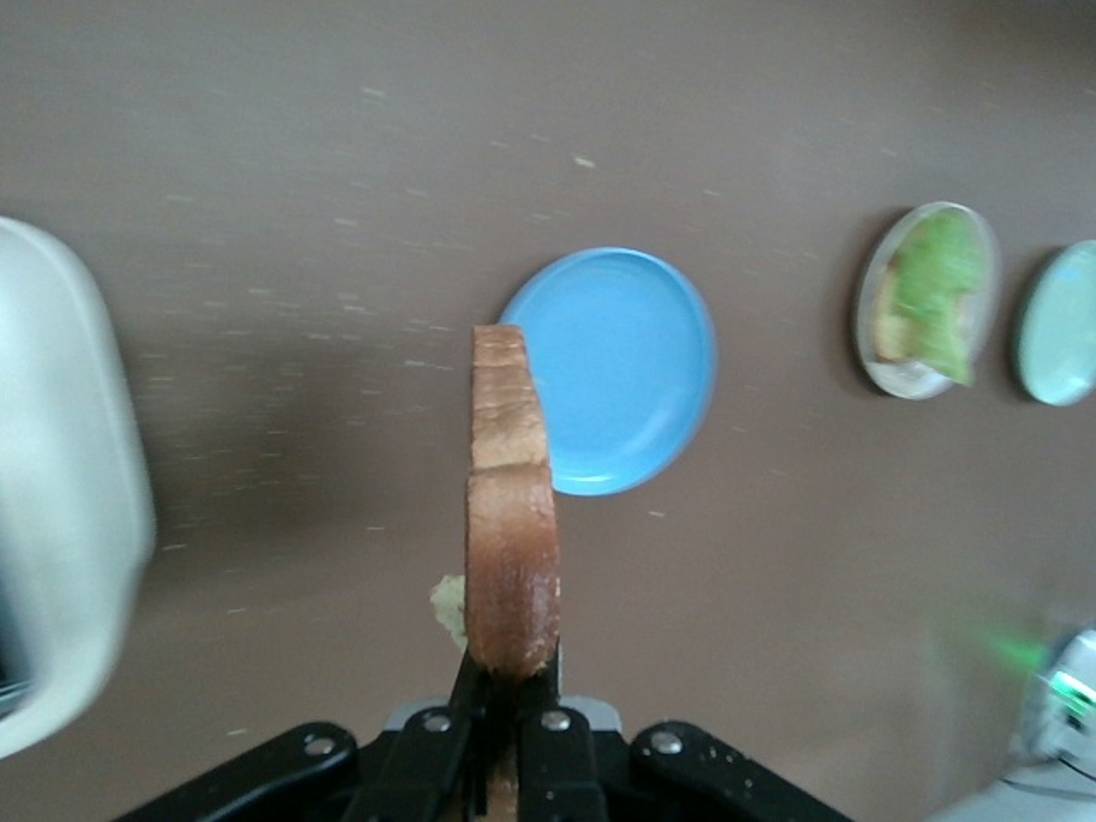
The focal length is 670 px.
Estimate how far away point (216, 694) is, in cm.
47.8
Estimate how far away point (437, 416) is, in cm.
49.7
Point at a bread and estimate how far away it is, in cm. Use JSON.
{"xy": [511, 547], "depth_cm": 13.1}
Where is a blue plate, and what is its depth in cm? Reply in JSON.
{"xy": [613, 324], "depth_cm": 53.2}
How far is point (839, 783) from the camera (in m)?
0.88
